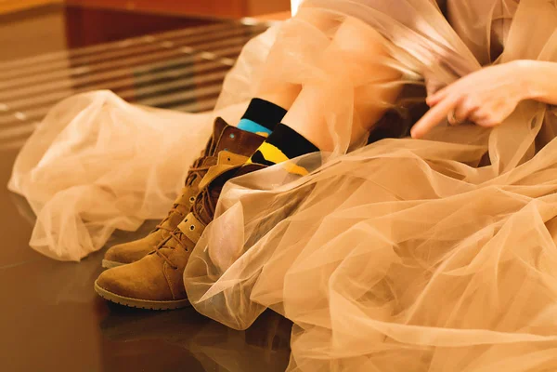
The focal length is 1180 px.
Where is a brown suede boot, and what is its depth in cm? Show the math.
Location: (173, 249)
Opposite edges: (126, 305), (245, 156)
Span in pixels = √((245 − 126)² + (305 − 156)²) = 191 px
Actual span ≈ 25.0 cm
Depth = focal length × actual span / span in pixels = 1180 × 25.0 / 191 = 154.5 cm
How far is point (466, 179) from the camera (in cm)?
150.2
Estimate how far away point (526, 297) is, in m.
1.349
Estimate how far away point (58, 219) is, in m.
1.786
